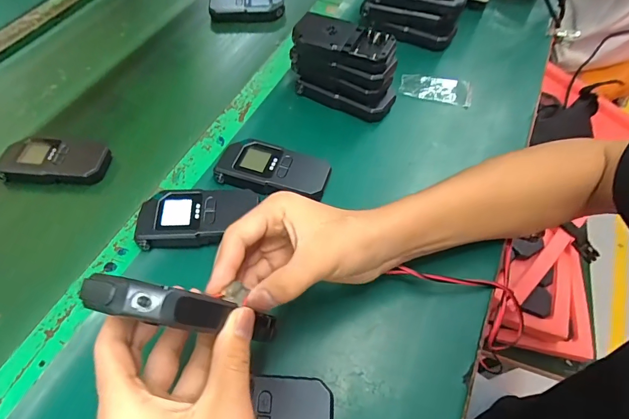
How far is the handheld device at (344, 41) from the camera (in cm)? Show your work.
Edge pixels: (293, 28), (391, 53)
Real size ~ 11.5 cm
Size in the image = sqrt((391 - 293)**2 + (53 - 28)**2) = 101 px
Focal length ~ 380 px
Depth = focal length * real size / size in the image = 380 * 11.5 / 101 = 43.3 cm
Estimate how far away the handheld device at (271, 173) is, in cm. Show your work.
Edge pixels: (220, 156), (327, 184)
Real size ~ 12.1 cm
Size in the image = sqrt((327 - 220)**2 + (184 - 156)**2) = 111 px
Depth = focal length * real size / size in the image = 380 * 12.1 / 111 = 41.4 cm
